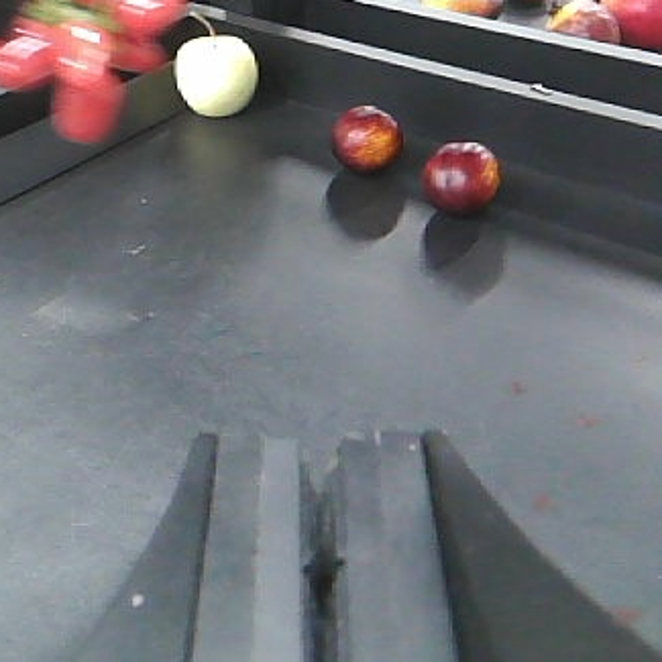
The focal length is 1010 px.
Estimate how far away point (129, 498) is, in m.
0.58
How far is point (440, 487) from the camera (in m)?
0.11
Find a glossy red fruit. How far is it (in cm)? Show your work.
Location: (463, 172)
Endpoints: (422, 178), (500, 178)
Size in pixels = 500 - 422 = 78 px
Actual size ≈ 6.2 cm
Distance = focal length × actual size / size in pixels = 1010 × 6.2 / 78 = 80.3 cm
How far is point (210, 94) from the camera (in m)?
0.97
